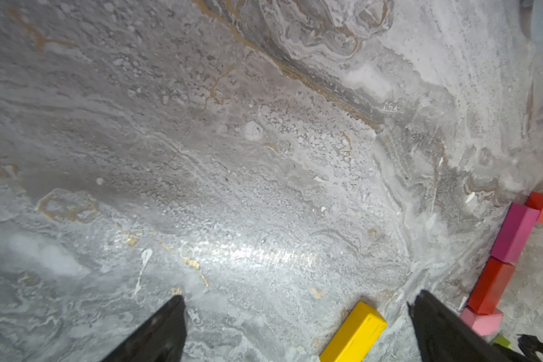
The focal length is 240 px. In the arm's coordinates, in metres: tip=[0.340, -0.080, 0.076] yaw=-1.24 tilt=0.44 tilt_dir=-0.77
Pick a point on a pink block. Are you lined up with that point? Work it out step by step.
Pink block: pixel (521, 215)
Where the gripper would land: (263, 228)
Offset right in the picture ≈ 0.269 m
Offset up in the picture ≈ -0.038 m (measured parallel to the ground, though from here the point appears above the landing spot)
Picture right, in the arm's axes = (cos(yaw), sin(yaw)) = (cos(-1.24), sin(-1.24)) = (0.325, -0.946)
Picture up, in the arm's axes = (-sin(yaw), cos(yaw)) = (0.946, 0.325)
Move = offset right * picture right + offset up * picture up = 0.269 * (0.325, -0.946) + (-0.038) * (0.946, 0.325) = (0.051, -0.267) m
Goal = tip + move = (0.340, -0.080) + (0.051, -0.267) = (0.391, -0.347) m
Distance to move = sqrt(0.051^2 + (-0.267)^2) = 0.272 m
Lined up (within 0.02 m)? 0.272 >= 0.02, so no
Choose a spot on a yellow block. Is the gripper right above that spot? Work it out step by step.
Yellow block: pixel (363, 326)
Where the gripper would land: (263, 228)
Offset right in the picture ≈ 0.076 m
Offset up in the picture ≈ -0.094 m
Picture right, in the arm's axes = (cos(yaw), sin(yaw)) = (cos(-1.24), sin(-1.24)) = (0.325, -0.946)
Picture up, in the arm's axes = (-sin(yaw), cos(yaw)) = (0.946, 0.325)
Move = offset right * picture right + offset up * picture up = 0.076 * (0.325, -0.946) + (-0.094) * (0.946, 0.325) = (-0.064, -0.102) m
Goal = tip + move = (0.340, -0.080) + (-0.064, -0.102) = (0.276, -0.182) m
Distance to move = sqrt((-0.064)^2 + (-0.102)^2) = 0.120 m
Lined up (within 0.02 m)? 0.120 >= 0.02, so no
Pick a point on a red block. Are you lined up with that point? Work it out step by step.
Red block: pixel (498, 271)
Where the gripper would land: (263, 228)
Offset right in the picture ≈ 0.254 m
Offset up in the picture ≈ -0.097 m
Picture right, in the arm's axes = (cos(yaw), sin(yaw)) = (cos(-1.24), sin(-1.24)) = (0.325, -0.946)
Picture up, in the arm's axes = (-sin(yaw), cos(yaw)) = (0.946, 0.325)
Move = offset right * picture right + offset up * picture up = 0.254 * (0.325, -0.946) + (-0.097) * (0.946, 0.325) = (-0.009, -0.272) m
Goal = tip + move = (0.340, -0.080) + (-0.009, -0.272) = (0.331, -0.352) m
Distance to move = sqrt((-0.009)^2 + (-0.272)^2) = 0.272 m
Lined up (within 0.02 m)? 0.272 >= 0.02, so no
